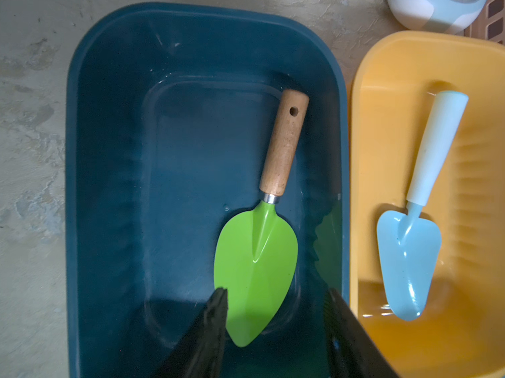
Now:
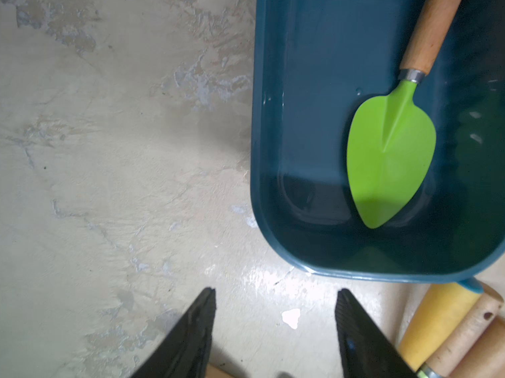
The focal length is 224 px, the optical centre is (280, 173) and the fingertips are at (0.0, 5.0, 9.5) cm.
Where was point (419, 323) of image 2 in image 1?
out of view
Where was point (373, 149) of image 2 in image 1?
[244, 260]
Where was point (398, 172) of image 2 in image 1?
[267, 281]
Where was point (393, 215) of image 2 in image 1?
[264, 327]
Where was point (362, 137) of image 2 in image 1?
[231, 250]
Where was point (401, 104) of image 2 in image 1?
[263, 219]
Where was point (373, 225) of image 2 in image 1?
[244, 343]
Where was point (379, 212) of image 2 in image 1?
[250, 327]
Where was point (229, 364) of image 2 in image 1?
out of view
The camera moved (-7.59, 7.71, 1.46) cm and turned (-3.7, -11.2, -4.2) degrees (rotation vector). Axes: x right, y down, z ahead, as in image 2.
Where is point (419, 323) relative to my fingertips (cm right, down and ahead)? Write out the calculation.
Match in image 1: out of view, so can't triangulate
Estimated depth ≈ 17.5 cm
Right of the camera ≈ 10.9 cm
Down from the camera ≈ 11.0 cm
From the fingertips = (right, down, depth) - fingertips = (10.9, 11.0, 17.5) - (0.0, 5.0, 9.5) = (10.9, 6.0, 8.0) cm
Between the fingers? no
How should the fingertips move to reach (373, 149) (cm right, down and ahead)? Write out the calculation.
Match in image 1: (244, 260)
Lens distortion: small
Corrected for the turn = (244, 260) rotated by (3.7, 11.2, 4.2) degrees = (283, 241)
Disparity in y = 241 - 149 = 92 px
Pixels from centre = 241 - 173 = 68 px
Depth = (focal length × move down - pixels from centre × move ahead) / disparity = (224 × 7.71 - 68 × 1.46) / 92 = (1727.04 - 99.28) / 92 = 1627.76 / 92 = 17.7 cm
Right of the camera = (x - centre x) × depth / focal length = (373 - 280) × 17.7 / 224 = 7.3 cm
Down from the camera = (y - centre y) × depth / focal length = (149 - 173) × 17.7 / 224 = -1.9 cm
From the fingertips = (right, down, depth) - fingertips = (7.3, -1.9, 17.7) - (0.0, 5.0, 9.5) = (7.3, -6.9, 8.2) cm
Between the fingers? no
